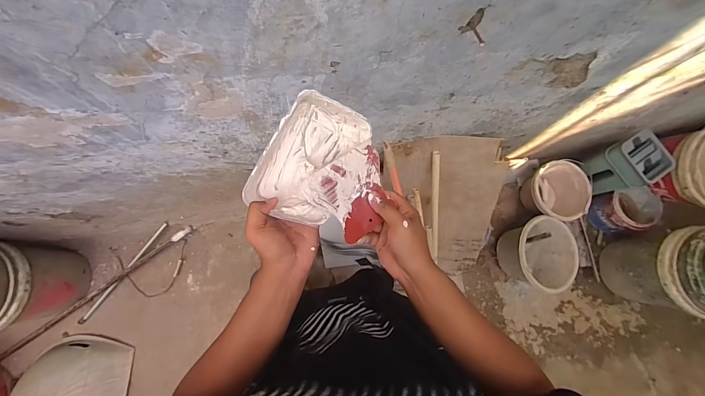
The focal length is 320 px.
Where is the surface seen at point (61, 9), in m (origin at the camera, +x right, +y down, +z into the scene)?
(-0.309, -0.201, 0.348)

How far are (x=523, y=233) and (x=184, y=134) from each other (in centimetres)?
124.0

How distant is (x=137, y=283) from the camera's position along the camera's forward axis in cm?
148.4

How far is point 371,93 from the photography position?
25.32 inches

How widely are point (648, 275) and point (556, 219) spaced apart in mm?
380

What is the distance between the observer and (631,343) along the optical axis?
1.524m

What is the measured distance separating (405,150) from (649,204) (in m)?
1.242

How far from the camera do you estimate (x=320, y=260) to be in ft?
4.805

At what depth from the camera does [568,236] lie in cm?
138.5

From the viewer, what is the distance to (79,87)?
472 millimetres

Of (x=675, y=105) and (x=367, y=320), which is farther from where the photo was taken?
(x=675, y=105)

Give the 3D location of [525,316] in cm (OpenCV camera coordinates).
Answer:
(79.6, 54.1, 148.7)

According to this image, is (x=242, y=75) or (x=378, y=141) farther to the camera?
(x=378, y=141)

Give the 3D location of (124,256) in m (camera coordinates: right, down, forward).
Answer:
(-1.068, 0.274, 1.542)

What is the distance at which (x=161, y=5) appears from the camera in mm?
360

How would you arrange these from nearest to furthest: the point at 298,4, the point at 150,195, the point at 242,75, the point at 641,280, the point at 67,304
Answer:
the point at 298,4 < the point at 242,75 < the point at 150,195 < the point at 641,280 < the point at 67,304

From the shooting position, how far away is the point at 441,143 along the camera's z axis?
98.4 centimetres

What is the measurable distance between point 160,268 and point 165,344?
1.111 feet

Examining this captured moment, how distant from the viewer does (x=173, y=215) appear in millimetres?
1406

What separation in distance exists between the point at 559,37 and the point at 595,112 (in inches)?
23.89

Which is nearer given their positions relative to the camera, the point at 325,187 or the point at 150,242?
the point at 325,187

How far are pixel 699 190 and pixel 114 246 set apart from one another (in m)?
2.429

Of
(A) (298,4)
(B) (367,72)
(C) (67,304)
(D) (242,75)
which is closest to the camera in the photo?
(A) (298,4)
